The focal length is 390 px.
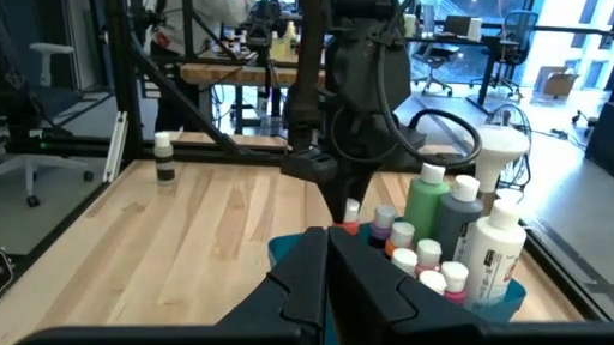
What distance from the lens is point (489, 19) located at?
4025 mm

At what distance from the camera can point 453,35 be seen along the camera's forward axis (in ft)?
12.622

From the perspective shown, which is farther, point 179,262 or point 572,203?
point 572,203

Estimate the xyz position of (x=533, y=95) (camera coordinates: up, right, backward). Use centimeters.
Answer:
(90.0, 263.4, -460.8)

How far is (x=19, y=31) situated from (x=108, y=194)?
9.543 feet

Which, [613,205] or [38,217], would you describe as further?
[613,205]

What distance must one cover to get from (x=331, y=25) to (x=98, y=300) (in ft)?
1.362

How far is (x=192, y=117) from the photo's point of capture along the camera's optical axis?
0.798 m

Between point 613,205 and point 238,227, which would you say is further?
point 613,205

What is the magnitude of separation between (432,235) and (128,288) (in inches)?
15.41

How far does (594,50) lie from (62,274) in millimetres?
5207

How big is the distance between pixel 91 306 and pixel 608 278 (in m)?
2.124

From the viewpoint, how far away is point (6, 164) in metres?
2.289

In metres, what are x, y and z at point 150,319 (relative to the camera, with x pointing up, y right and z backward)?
(-0.170, -0.181, -0.441)

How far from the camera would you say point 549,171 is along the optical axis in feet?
9.432

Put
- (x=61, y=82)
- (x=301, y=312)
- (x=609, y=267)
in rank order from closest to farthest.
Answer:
1. (x=301, y=312)
2. (x=609, y=267)
3. (x=61, y=82)

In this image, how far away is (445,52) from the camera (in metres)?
4.206

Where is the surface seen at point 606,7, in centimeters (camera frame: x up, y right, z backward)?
(159.9, 290.4, -386.7)

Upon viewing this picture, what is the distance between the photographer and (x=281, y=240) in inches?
19.15

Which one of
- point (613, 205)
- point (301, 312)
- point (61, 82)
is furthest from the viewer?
point (61, 82)

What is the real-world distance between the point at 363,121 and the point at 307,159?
0.241ft

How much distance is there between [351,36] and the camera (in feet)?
1.215

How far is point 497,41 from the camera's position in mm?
3902
